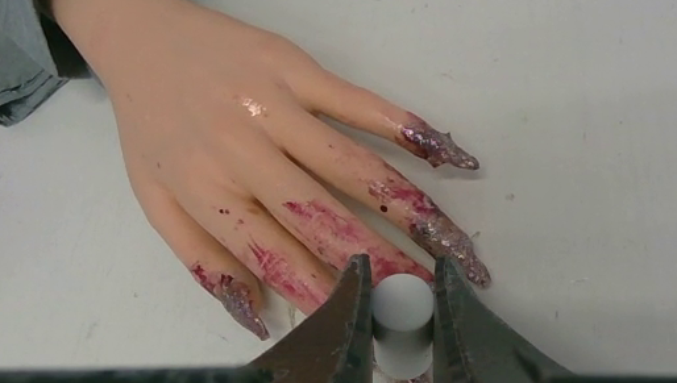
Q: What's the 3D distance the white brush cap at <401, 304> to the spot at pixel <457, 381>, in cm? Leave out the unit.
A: 5.7
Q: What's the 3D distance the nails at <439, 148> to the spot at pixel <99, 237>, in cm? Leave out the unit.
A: 16.3
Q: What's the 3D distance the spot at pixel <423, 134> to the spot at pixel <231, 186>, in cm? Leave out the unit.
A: 6.5
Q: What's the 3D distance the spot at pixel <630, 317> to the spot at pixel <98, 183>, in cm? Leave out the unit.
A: 23.4
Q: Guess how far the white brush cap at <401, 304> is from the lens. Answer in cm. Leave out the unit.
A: 12.8
